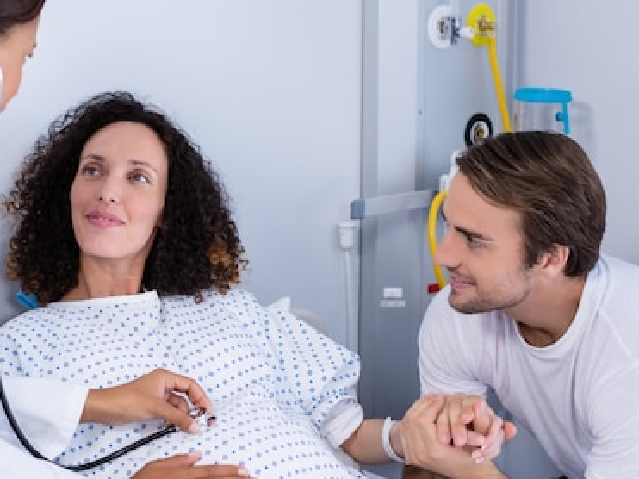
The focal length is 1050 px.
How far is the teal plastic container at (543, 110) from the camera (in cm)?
237.3
